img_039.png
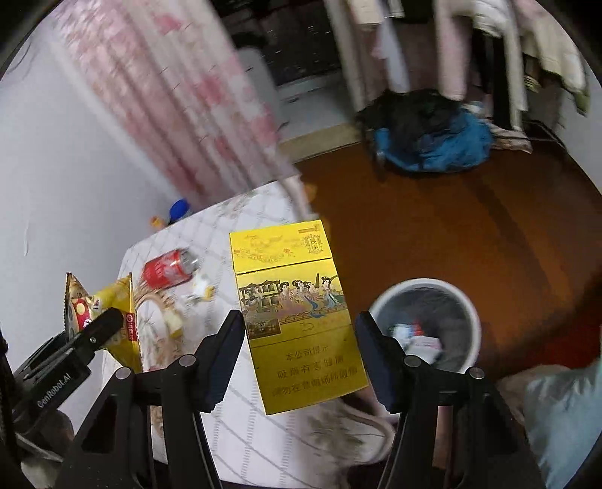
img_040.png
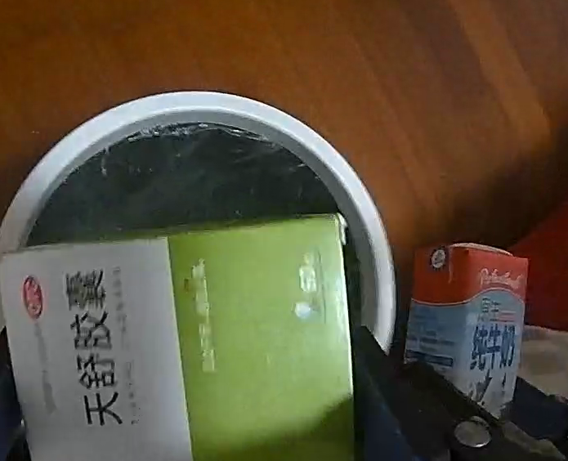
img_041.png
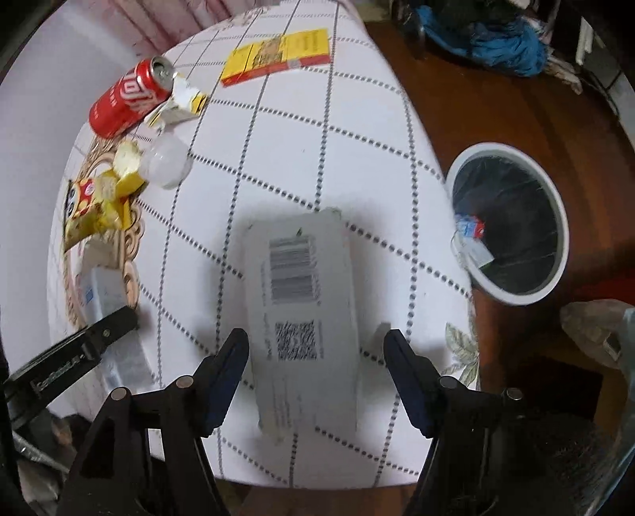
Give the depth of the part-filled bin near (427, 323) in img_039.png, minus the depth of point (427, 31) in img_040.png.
-0.214 metres
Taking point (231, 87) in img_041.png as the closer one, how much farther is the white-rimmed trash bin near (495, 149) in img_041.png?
0.106 metres
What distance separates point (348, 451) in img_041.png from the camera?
0.121 metres
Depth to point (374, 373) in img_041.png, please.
0.124 metres
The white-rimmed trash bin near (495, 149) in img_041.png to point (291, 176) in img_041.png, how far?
0.356 metres
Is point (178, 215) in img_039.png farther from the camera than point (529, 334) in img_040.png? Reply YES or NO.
YES
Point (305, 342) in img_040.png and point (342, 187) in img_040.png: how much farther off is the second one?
0.233 metres
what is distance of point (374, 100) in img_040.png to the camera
0.694 metres
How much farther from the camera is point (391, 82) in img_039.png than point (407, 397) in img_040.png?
0.607 metres
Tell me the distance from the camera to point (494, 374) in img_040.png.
0.203 metres
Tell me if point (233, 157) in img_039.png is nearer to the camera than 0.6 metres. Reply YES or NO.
NO
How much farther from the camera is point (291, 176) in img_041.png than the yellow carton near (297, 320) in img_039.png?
0.037 metres
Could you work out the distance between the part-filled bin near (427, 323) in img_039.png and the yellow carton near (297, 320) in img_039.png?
0.576 metres
